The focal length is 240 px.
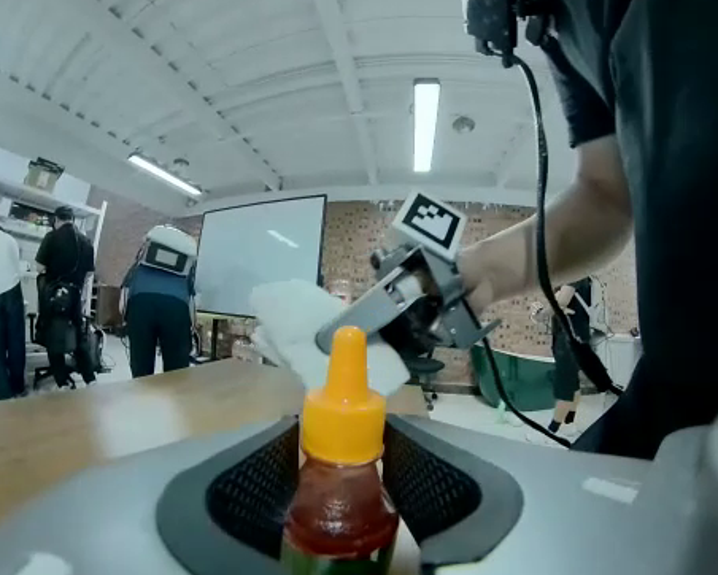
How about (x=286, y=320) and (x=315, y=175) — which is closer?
(x=286, y=320)

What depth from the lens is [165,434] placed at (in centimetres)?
22.6

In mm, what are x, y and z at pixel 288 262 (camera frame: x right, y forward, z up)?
(-476, 1573, 170)

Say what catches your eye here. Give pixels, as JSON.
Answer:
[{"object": "bottle", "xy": [342, 521]}]

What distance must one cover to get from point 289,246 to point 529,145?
2.99 meters

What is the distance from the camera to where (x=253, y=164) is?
2.95m

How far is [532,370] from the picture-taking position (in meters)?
2.15

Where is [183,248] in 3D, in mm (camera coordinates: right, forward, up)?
(-923, 1079, 218)

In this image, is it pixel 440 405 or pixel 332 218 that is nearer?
pixel 440 405

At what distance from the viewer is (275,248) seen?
1619mm

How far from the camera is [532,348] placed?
278.9cm

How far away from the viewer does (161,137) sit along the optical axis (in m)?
2.26

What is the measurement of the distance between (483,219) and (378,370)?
352.2 cm

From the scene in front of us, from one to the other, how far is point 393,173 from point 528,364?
9.950ft

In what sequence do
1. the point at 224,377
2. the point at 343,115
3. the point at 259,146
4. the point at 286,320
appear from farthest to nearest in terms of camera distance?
the point at 259,146 → the point at 343,115 → the point at 224,377 → the point at 286,320

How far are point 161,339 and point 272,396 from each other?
1.07 m

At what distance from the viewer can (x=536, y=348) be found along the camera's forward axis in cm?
278.2

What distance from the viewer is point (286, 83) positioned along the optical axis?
6.000 feet
